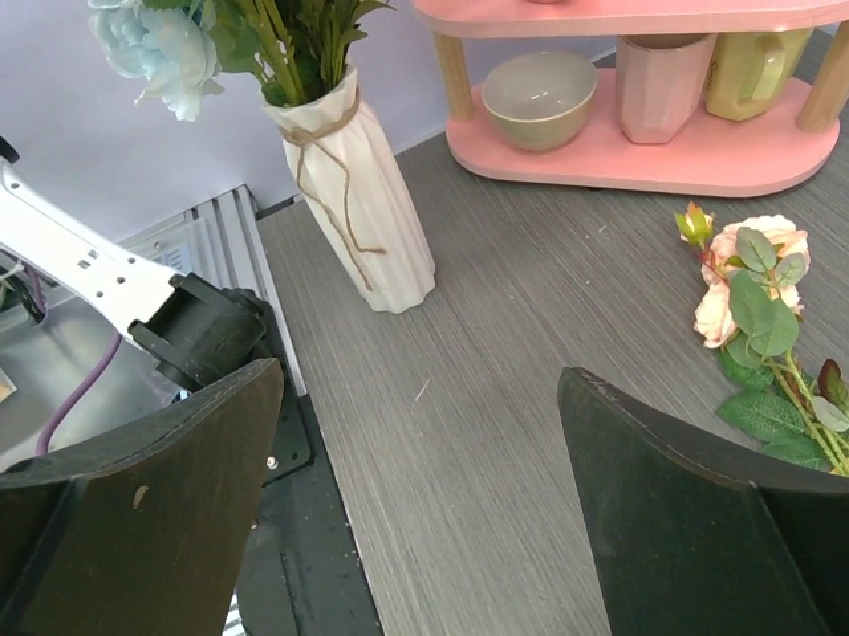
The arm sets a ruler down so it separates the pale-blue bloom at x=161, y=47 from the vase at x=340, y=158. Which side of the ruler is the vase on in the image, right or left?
right

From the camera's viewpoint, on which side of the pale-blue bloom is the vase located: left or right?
right

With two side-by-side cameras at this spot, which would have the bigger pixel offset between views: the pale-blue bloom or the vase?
the pale-blue bloom

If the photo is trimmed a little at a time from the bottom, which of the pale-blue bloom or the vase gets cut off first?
the vase

